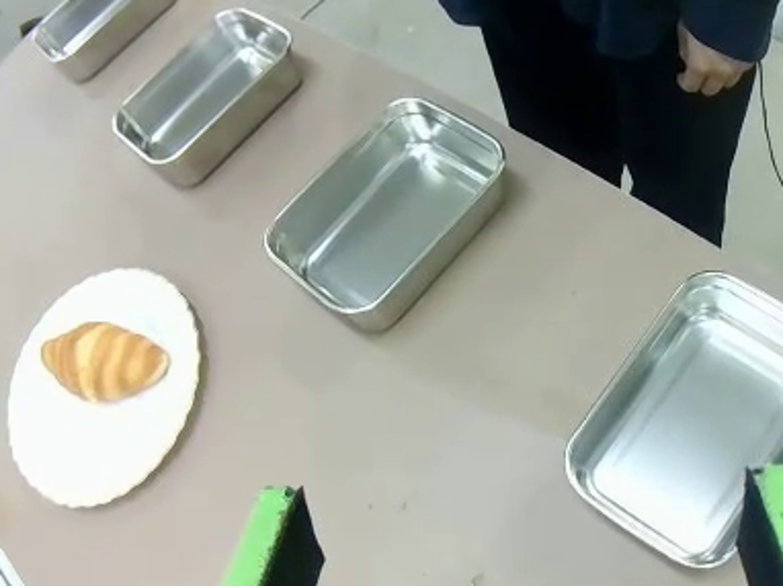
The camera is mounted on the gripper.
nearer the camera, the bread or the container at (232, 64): The bread.
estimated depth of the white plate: 571 millimeters.
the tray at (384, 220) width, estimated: 190 millimeters.
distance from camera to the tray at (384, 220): 625 millimeters.
